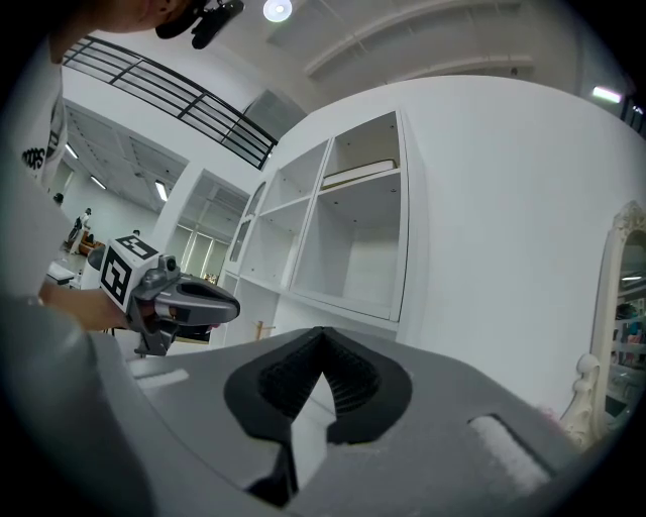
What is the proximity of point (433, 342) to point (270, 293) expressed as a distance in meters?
0.757

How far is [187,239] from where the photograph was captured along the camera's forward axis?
4.009 metres

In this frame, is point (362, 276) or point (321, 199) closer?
point (321, 199)

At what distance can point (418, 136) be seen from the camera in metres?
0.565

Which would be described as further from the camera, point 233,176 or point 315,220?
point 233,176

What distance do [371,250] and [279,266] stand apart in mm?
519

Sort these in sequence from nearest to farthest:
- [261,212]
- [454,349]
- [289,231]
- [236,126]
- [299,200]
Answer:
[454,349] → [299,200] → [261,212] → [289,231] → [236,126]

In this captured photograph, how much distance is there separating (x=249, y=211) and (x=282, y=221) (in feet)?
1.011

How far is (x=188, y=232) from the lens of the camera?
13.172ft

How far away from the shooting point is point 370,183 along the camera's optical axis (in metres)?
0.355

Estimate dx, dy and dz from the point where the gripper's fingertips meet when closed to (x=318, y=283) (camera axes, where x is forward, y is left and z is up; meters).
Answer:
(0.366, 0.010, -0.035)

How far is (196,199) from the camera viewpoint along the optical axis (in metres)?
2.418

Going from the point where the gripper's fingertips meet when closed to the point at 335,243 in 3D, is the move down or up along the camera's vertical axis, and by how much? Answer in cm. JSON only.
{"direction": "up", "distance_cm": 9.4}

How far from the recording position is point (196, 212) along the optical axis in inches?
121.04

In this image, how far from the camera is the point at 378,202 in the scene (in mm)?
423

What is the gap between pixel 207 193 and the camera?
217.3cm

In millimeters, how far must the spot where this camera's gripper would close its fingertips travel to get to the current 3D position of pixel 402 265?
194

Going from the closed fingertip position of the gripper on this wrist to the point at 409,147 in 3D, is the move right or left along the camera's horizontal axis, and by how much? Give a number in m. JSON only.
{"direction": "right", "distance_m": 0.213}

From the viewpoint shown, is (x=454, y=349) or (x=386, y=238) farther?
(x=386, y=238)

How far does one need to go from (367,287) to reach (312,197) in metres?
0.358

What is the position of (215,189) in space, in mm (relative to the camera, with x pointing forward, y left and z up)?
(2025, 1731, 1055)

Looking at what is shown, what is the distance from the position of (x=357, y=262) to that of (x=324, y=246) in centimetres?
16.2

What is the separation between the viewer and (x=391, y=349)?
0.205 ft

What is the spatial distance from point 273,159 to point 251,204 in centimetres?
162.7

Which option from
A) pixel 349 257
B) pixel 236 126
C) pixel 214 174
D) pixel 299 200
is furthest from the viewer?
pixel 236 126

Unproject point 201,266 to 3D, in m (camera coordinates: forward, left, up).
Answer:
(4.487, 4.280, -0.374)

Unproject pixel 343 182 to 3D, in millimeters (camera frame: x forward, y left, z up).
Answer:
(398, -55, 203)
